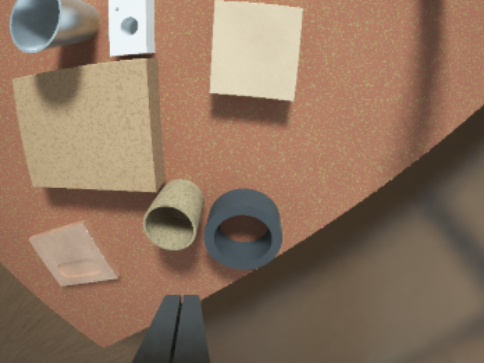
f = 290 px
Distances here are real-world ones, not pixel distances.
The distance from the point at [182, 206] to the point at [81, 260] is 28.1 centimeters.
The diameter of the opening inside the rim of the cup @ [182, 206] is 6.1 centimeters.
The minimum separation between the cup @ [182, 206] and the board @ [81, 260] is 14.3 centimeters.
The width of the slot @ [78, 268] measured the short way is 3.6 centimeters.
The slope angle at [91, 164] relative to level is 0 deg.
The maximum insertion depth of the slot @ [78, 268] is 0.5 centimeters.
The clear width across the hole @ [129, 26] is 2.3 centimeters.
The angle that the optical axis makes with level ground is 66 deg.
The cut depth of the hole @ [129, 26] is 2.9 centimeters.
